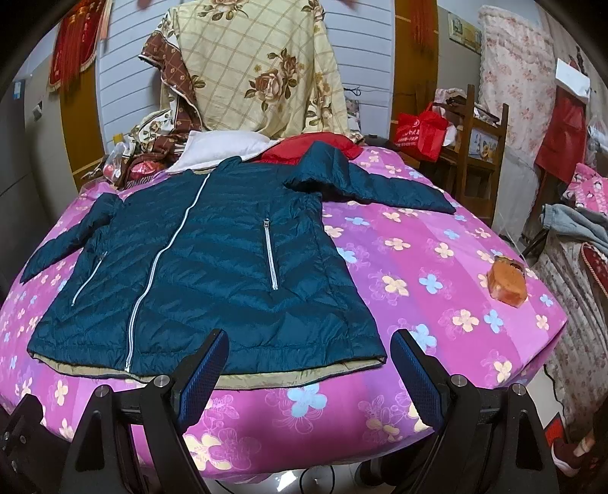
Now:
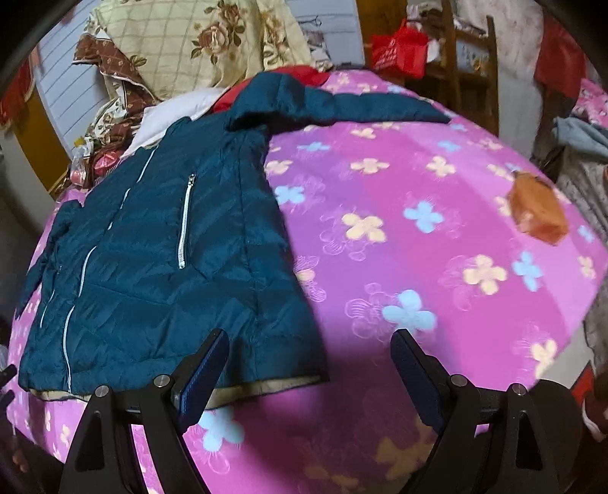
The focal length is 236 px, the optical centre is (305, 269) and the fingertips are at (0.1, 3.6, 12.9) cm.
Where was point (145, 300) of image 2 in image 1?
[249, 306]
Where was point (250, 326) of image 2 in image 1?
[344, 330]
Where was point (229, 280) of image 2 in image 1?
[321, 303]
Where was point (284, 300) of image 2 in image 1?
[364, 317]
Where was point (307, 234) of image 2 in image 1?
[360, 284]
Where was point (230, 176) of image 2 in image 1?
[306, 232]
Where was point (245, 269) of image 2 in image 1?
[332, 298]
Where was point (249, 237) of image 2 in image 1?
[331, 279]
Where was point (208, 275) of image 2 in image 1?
[303, 298]
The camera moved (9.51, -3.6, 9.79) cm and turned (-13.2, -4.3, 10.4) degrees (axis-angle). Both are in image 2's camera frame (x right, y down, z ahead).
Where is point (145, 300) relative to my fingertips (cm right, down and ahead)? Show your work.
In image 1: (249, 306)
Lens distortion: too large to triangulate
Estimated depth ≈ 16.6 cm
Right of the camera ≈ -13.7 cm
Down from the camera ≈ 2.7 cm
From the fingertips = (right, down, depth) - fingertips = (-13.7, 2.7, 16.6) - (0.1, 3.6, 12.9) = (-13.8, -0.9, 3.7) cm
Between the fingers? no
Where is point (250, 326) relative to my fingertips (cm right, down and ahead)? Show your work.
In image 1: (344, 330)
Lens distortion: small
Corrected for the turn = (344, 330) rotated by (13.2, 4.3, -10.4) degrees = (366, 266)
Parallax in x = 366 - 250 = 116 px
Pixels from centre = 366 - 305 = 61 px
Depth = (focal length * move right - pixels from centre * move ahead) / parallax = (236 * 9.51 - 61 * 9.79) / 116 = (2244.36 - 597.19) / 116 = 1647.17 / 116 = 14.2 cm
Right of the camera ≈ -3.4 cm
Down from the camera ≈ 3.6 cm
From the fingertips = (right, down, depth) - fingertips = (-3.4, 3.6, 14.2) - (0.1, 3.6, 12.9) = (-3.5, 0.0, 1.3) cm
Between the fingers? maybe
